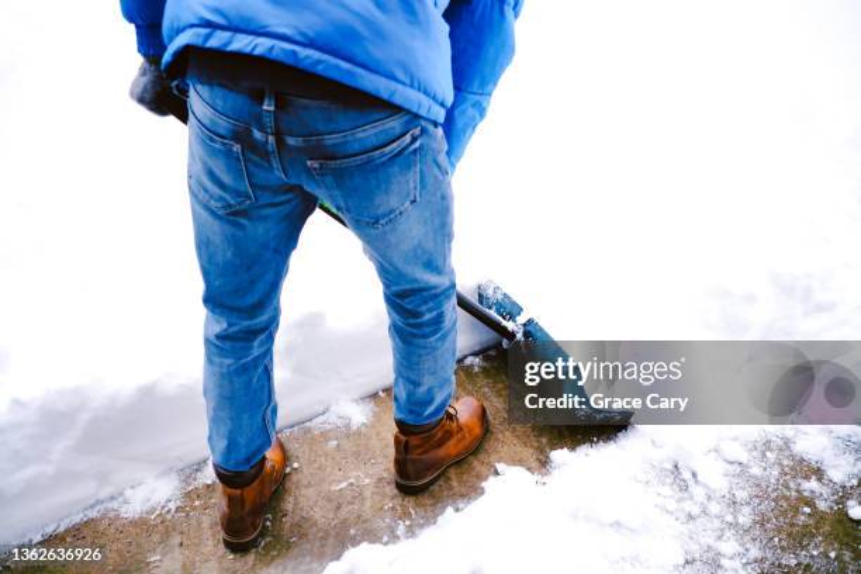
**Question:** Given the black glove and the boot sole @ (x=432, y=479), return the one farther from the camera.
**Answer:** boot sole

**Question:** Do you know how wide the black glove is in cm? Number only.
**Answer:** 9.4

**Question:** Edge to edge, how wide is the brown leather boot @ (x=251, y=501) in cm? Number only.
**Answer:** 10.5

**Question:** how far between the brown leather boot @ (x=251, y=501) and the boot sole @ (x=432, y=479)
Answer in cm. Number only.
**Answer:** 37.0

